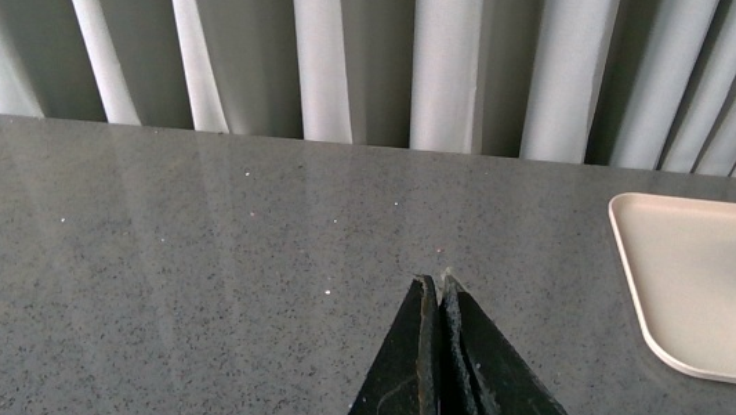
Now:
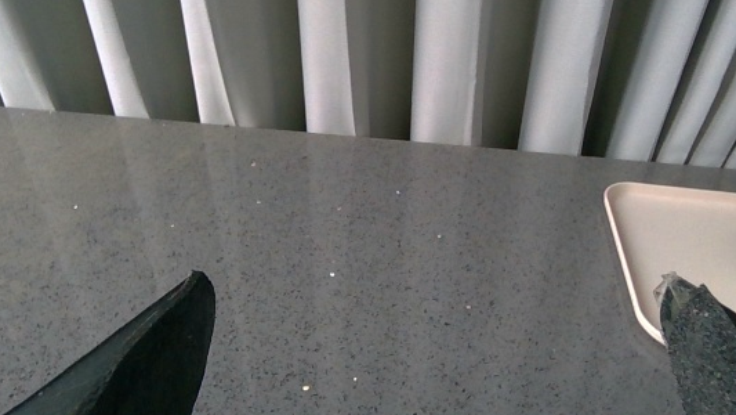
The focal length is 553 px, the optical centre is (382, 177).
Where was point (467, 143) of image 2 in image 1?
[467, 151]
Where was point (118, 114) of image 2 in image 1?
[110, 120]
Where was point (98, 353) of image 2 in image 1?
on the gripper
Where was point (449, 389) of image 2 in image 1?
out of view
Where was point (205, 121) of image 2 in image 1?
[198, 128]
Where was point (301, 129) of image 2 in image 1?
[298, 136]
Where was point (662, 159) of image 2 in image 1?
[667, 168]
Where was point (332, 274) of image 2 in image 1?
[327, 292]
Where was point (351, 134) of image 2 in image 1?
[348, 142]
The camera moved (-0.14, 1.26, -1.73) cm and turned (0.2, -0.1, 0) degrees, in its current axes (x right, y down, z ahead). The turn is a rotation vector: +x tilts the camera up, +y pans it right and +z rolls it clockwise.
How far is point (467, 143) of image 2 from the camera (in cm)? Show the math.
In image 1: (467, 151)
Lens distortion: small
With the camera's turn undone = (467, 151) rotated by (-0.2, 0.1, 0) degrees = (468, 153)
Shift in y = 153 - 143 = 10 px
Pixels from centre = 153 - 177 = -24 px
Depth = (focal length * move down - pixels from centre * move ahead) / shift = (553 * 1.26 - (-24) * (-1.73)) / 10 = (696.78 - 41.52) / 10 = 655.26 / 10 = 65.5 cm
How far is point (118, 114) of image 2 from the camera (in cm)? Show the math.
In image 1: (110, 120)
Lens distortion: small
With the camera's turn undone = (110, 120) rotated by (-0.2, 0.1, 0) degrees = (111, 122)
Shift in y = 122 - 114 = 8 px, too small to triangulate
Estimated depth ~ 71.2 cm
